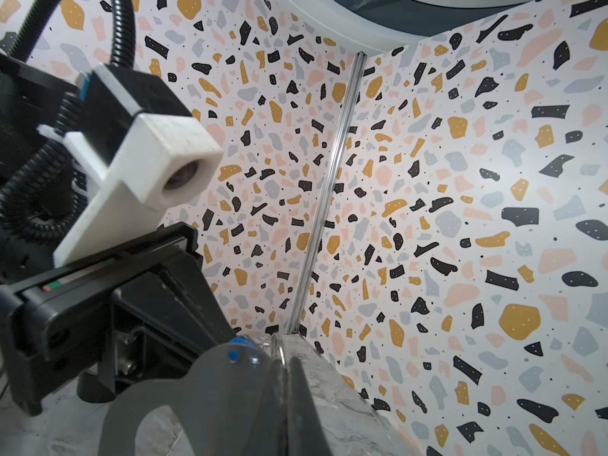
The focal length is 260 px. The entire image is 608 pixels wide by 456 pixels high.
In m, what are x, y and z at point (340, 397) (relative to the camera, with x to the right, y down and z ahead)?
(0.090, 0.404, 0.665)

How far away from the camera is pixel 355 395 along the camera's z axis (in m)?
0.695

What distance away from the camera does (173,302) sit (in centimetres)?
12.1

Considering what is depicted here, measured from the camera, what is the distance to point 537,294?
0.498m

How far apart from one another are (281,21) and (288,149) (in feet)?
1.154

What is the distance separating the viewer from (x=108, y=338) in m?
0.117

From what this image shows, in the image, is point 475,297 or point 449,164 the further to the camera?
point 449,164

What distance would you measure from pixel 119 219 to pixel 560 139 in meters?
0.706

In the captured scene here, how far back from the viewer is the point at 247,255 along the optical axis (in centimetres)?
82.4

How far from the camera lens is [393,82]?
0.820 metres

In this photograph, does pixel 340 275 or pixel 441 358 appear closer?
pixel 441 358

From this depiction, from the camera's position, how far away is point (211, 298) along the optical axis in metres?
0.137

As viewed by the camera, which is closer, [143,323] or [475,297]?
[143,323]

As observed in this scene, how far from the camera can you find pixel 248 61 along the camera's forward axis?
2.397 feet

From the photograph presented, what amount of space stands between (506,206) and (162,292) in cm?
65.3

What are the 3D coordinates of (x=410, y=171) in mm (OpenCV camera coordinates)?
(289, -146, 727)

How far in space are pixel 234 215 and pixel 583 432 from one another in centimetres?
80.6

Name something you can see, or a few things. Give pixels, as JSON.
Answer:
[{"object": "strap", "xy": [203, 386]}]
